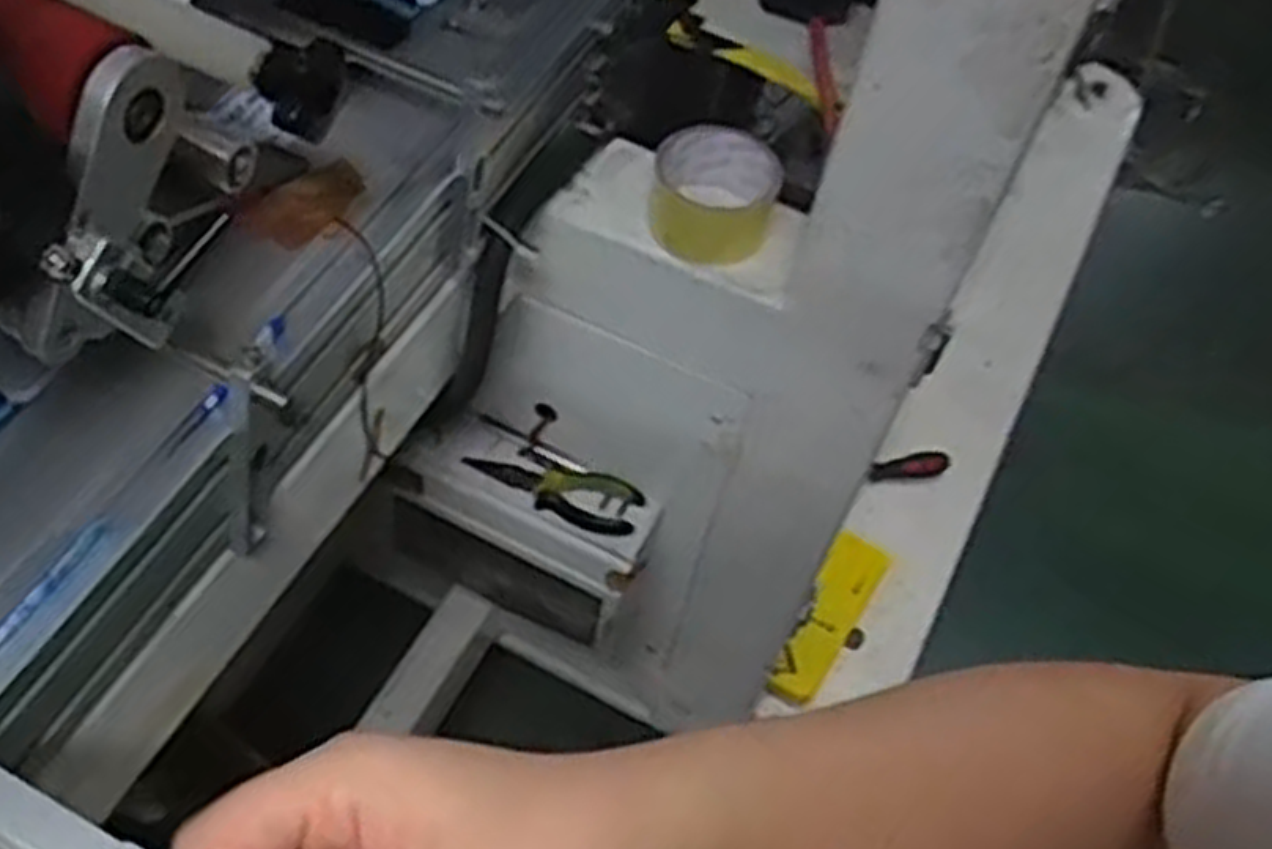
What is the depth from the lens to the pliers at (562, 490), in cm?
104.3
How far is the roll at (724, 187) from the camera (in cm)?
84.2
